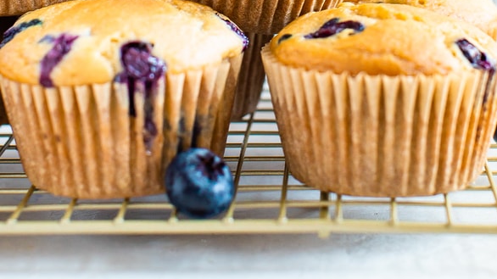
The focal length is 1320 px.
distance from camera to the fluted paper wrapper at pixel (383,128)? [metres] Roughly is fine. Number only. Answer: 0.37
